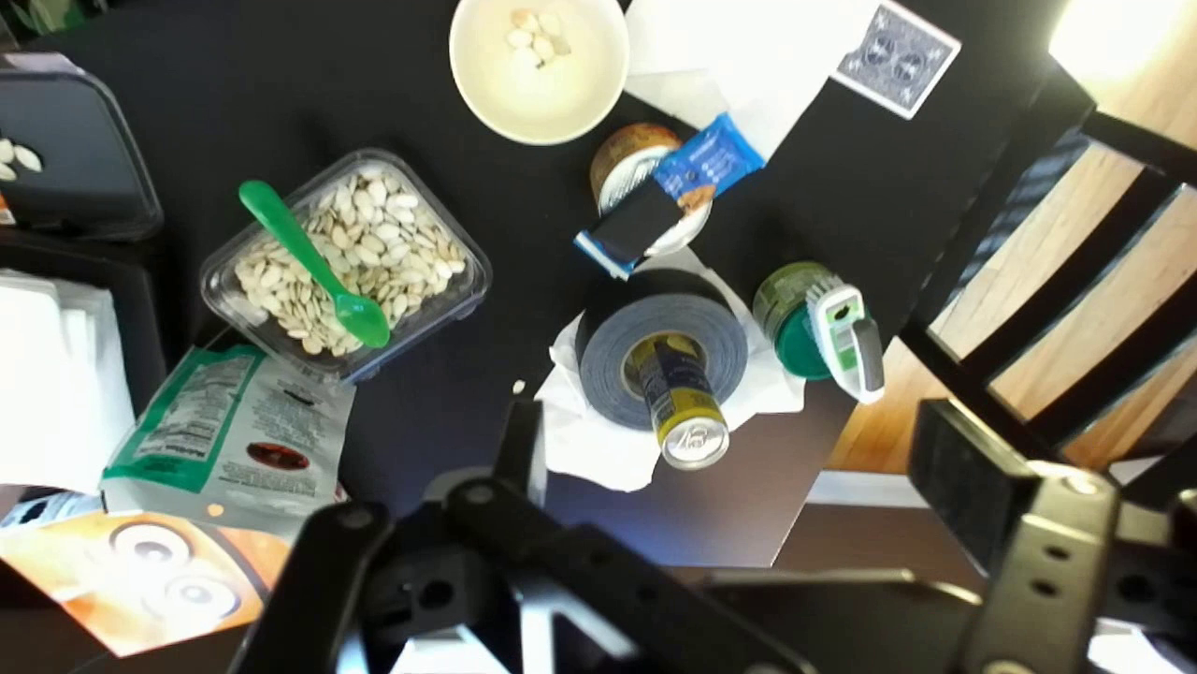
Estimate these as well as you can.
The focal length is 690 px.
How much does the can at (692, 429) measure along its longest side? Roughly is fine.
121 mm or so.
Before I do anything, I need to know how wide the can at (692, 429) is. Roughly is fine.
Around 54 mm across.
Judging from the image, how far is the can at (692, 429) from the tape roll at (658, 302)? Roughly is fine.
Looks like 111 mm.
